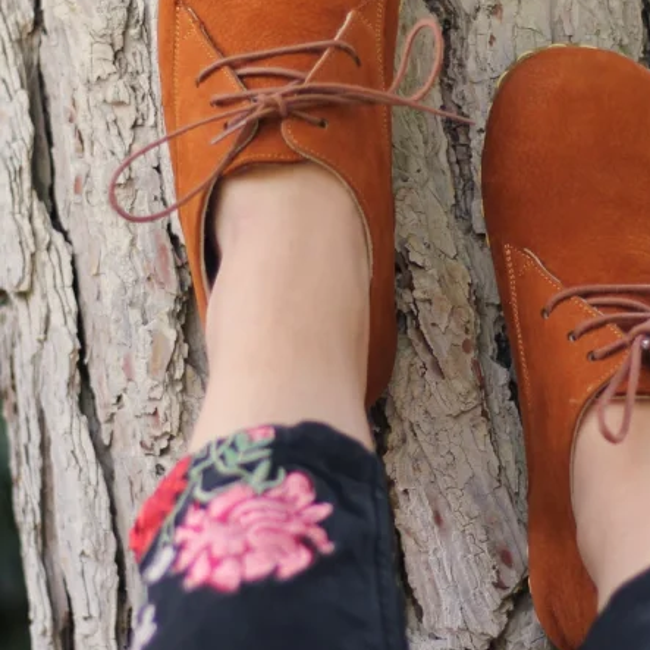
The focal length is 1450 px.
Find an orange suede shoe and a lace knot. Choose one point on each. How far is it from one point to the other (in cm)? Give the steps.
Orange suede shoe: at (286, 24), depth: about 58.5 cm
Lace knot: at (285, 101), depth: about 56.3 cm
Offset in the image plane: about 3.4 cm
Depth offset = 58.5 - 56.3 = 2.2 cm
Total distance = sqrt(offset in the image plane^2 + depth offset^2) = sqrt(3.4^2 + 2.2^2) = 4.0 cm
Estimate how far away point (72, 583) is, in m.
0.599
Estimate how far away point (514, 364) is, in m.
0.587
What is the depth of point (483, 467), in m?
0.577
